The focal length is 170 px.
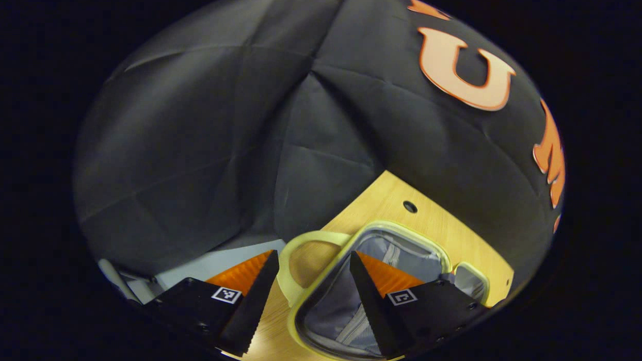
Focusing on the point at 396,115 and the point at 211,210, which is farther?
the point at 211,210

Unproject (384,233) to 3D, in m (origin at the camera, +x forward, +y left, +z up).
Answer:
(0.266, -0.114, -0.108)

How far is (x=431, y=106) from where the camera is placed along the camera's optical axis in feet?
1.063

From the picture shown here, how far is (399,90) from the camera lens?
35.1 centimetres

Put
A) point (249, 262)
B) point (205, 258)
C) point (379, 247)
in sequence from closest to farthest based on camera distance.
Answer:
point (249, 262), point (379, 247), point (205, 258)

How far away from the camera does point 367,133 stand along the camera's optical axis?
0.507 metres

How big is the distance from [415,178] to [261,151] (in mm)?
566

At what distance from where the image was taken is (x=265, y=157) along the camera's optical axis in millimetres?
610

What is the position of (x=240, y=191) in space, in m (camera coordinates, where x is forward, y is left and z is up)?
(0.633, 0.339, -0.053)

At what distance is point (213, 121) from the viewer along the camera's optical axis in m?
0.368

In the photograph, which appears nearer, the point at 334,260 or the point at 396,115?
the point at 334,260

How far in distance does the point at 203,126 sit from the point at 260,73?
0.790 ft

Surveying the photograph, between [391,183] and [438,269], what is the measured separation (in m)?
0.356

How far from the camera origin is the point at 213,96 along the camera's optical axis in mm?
312

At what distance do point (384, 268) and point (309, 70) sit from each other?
24.79 inches

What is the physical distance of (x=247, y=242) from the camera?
925 millimetres

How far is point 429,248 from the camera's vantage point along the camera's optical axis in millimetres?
247

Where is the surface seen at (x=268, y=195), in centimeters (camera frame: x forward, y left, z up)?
(77.6, 25.8, -8.3)

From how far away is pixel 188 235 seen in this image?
0.543m

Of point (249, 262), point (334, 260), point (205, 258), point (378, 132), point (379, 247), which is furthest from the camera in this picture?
point (205, 258)

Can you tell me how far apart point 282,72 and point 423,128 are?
467 millimetres

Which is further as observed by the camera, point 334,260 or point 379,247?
point 379,247

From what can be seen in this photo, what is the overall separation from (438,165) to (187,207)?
2.937 feet
